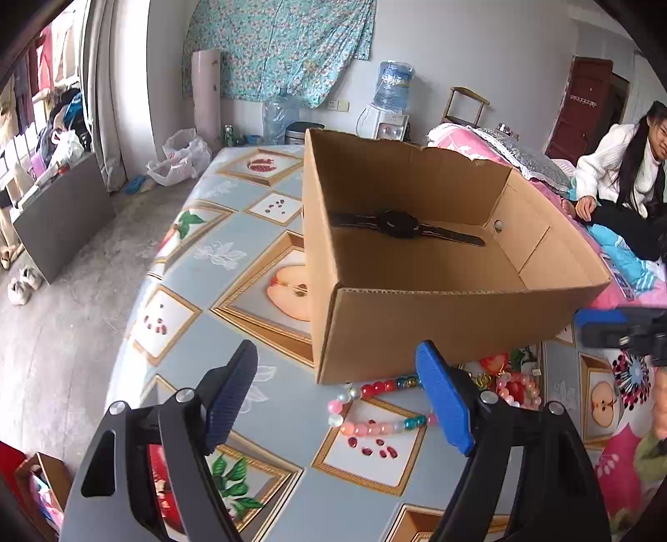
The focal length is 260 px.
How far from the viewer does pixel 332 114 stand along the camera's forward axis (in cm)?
176.9

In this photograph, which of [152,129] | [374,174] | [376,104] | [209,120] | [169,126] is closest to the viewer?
[374,174]

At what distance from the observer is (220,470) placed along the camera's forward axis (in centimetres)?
13.0

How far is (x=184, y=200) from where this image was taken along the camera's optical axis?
3.801 feet

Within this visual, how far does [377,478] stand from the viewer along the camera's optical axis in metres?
0.141

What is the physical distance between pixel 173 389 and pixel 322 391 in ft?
0.398

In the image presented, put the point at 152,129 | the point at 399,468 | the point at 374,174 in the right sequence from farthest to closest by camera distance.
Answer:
the point at 152,129 → the point at 374,174 → the point at 399,468

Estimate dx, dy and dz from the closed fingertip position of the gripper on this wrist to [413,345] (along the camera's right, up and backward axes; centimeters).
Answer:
(4.8, -0.4, -1.5)

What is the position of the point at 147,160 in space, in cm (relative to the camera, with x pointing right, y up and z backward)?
(-121.5, 78.2, -120.1)

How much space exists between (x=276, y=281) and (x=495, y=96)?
2.735 m

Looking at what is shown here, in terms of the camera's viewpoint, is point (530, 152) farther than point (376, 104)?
No

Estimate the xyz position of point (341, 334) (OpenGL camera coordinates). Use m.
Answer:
(0.003, -0.026, -0.124)

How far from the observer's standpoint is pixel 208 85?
1220 millimetres

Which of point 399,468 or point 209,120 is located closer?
point 399,468

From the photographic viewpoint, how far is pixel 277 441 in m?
0.154

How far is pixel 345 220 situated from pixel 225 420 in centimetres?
28.5

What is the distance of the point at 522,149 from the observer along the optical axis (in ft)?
2.090

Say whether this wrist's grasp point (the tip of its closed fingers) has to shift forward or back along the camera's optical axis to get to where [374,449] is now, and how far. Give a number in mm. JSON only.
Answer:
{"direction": "forward", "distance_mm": 27}

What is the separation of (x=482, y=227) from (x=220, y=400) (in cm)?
42.9

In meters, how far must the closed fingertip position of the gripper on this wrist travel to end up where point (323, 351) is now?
0.012

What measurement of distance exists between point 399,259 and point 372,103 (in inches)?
75.97

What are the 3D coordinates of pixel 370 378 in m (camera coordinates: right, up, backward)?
(0.027, -0.074, -0.183)

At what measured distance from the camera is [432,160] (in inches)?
11.48

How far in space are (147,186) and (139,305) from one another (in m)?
1.484

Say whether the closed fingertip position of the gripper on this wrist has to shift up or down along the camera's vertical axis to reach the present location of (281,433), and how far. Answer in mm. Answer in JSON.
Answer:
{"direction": "down", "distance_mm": 75}

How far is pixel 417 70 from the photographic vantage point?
1.483 m

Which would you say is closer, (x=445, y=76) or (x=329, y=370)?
(x=329, y=370)
